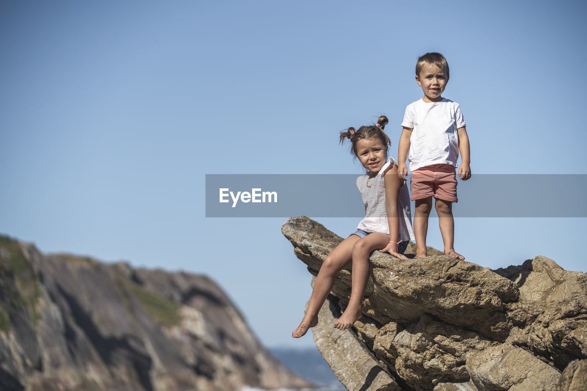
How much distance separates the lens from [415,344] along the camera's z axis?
6.47 metres

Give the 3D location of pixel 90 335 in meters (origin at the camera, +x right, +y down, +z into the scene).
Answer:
(-12.10, 8.32, 32.41)

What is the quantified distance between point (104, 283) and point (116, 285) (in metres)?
1.81

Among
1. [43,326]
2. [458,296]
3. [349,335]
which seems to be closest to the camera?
[458,296]

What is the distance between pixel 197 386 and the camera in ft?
123

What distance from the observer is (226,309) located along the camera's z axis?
49.3m

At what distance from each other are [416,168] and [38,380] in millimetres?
24734

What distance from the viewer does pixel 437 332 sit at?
646cm

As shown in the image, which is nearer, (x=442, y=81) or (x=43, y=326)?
(x=442, y=81)

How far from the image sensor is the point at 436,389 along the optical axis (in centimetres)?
667

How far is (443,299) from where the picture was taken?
603 cm

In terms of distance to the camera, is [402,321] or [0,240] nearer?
[402,321]

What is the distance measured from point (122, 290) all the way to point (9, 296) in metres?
11.9

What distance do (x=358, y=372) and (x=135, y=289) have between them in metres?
40.3

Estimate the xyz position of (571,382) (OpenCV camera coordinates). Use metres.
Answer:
(2.56, 1.73, 5.03)

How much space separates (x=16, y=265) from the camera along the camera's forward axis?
30.4 meters

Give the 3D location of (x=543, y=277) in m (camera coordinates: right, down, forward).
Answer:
(2.99, 0.98, 6.54)

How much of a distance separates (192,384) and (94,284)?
9453mm

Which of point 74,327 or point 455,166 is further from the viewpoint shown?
point 74,327

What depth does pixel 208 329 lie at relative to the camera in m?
42.8

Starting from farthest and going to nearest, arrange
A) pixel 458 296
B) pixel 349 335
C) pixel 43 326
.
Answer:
pixel 43 326 > pixel 349 335 > pixel 458 296

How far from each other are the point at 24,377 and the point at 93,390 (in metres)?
4.62

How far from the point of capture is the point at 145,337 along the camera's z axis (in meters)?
36.3
